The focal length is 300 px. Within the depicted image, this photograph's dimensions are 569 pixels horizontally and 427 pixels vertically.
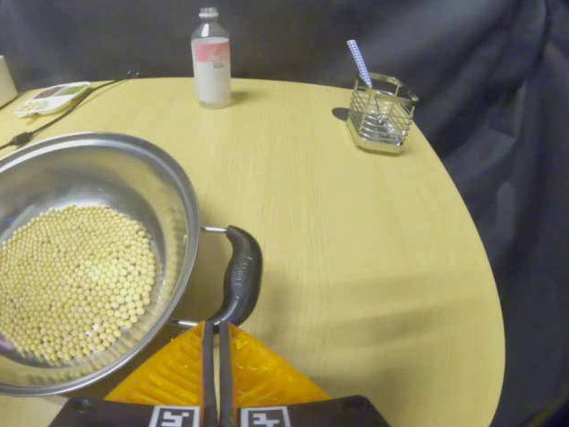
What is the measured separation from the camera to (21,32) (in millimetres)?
390

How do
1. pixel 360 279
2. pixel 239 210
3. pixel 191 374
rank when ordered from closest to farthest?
pixel 191 374
pixel 360 279
pixel 239 210

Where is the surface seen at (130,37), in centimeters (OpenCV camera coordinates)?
(-32.4, -46.8, 48.8)

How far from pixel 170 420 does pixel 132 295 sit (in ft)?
0.572

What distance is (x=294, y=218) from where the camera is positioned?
0.306 m

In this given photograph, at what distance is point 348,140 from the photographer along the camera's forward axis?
1.416 ft

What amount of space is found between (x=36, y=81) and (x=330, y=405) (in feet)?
3.266

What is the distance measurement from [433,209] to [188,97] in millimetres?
468

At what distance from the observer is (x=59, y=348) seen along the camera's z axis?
0.155 meters

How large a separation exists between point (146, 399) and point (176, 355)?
32 mm

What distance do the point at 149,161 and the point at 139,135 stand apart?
20.7cm

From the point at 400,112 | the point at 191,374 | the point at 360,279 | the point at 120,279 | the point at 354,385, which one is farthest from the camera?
the point at 400,112

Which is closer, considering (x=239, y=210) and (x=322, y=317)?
(x=322, y=317)

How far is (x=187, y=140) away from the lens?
38.7 centimetres

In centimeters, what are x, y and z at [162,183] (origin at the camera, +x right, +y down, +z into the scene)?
(-10.2, -2.9, 22.8)

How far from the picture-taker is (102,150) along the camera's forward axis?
23.8cm

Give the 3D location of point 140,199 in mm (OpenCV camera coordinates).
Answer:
(-135, -15, 251)

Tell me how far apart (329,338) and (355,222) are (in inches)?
5.72

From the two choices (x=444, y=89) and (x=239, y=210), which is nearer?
(x=239, y=210)

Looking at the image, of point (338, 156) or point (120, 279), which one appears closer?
point (120, 279)

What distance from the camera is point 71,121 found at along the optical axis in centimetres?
40.9

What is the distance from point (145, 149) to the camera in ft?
0.756

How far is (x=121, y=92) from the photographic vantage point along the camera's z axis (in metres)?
0.505
